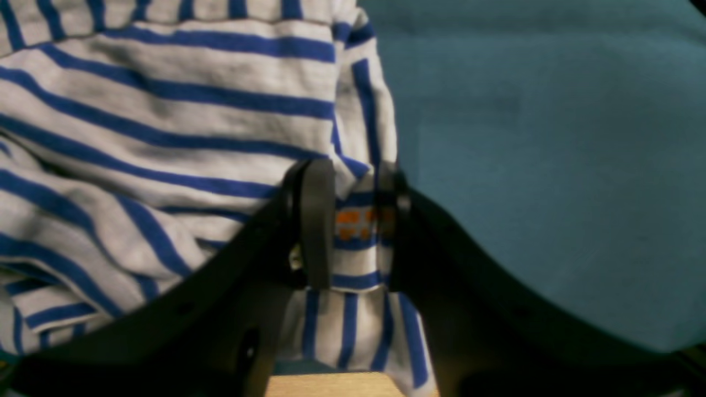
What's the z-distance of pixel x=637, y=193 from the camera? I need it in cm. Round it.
Close to 14 centimetres.
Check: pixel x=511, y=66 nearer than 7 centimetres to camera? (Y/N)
N
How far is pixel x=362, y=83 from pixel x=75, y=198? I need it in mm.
Approximately 108 millimetres.
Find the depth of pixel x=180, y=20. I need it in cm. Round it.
I'd say 10 centimetres.
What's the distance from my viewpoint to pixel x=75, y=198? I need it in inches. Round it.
4 inches, roughly.
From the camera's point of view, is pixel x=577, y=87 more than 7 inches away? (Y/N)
N
